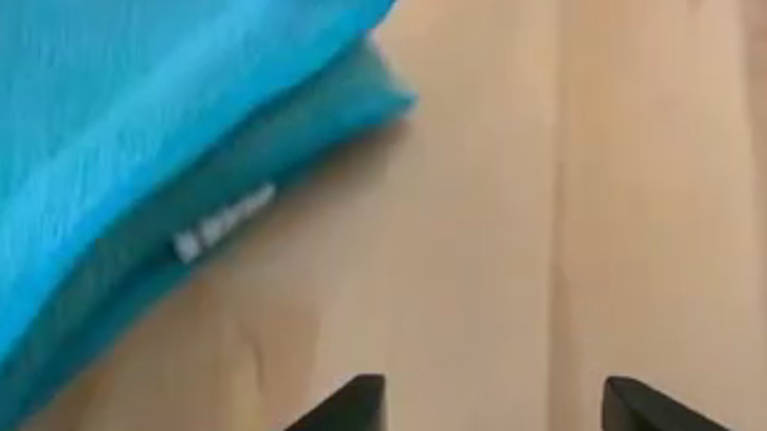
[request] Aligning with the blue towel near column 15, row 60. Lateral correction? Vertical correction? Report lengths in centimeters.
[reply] left 7.8 centimeters and up 4.5 centimeters
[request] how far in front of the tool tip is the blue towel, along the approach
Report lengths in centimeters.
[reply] about 3.5 centimeters
